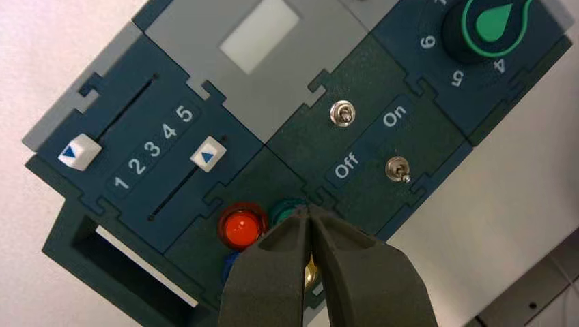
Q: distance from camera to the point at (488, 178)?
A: About 11.8 in.
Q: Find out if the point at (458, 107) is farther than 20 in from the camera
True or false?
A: False.
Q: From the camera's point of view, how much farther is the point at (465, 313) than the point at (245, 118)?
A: About 5.2 in.
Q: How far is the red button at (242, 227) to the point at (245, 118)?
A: About 2.7 in.
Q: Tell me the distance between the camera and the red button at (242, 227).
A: About 7.3 in.
